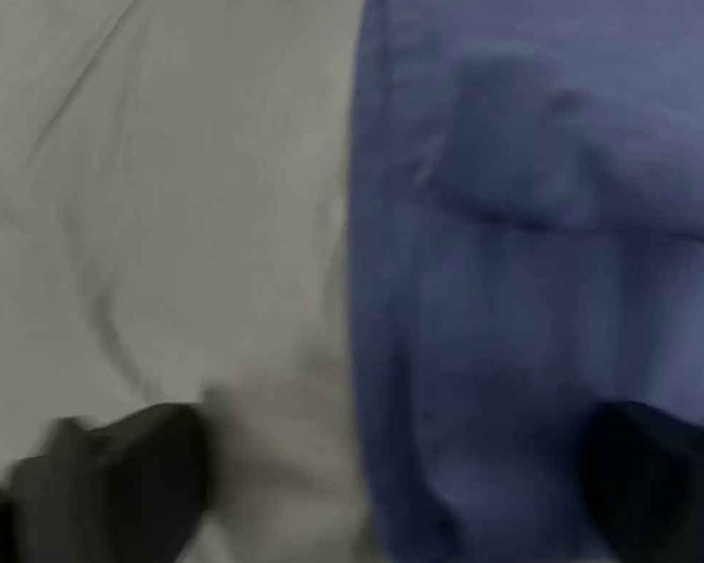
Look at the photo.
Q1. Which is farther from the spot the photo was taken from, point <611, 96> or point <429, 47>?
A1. Point <429, 47> lies farther out.

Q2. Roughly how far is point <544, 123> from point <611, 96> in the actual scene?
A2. Estimated: 26mm.

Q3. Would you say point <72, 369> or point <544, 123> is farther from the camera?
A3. I think point <544, 123>.

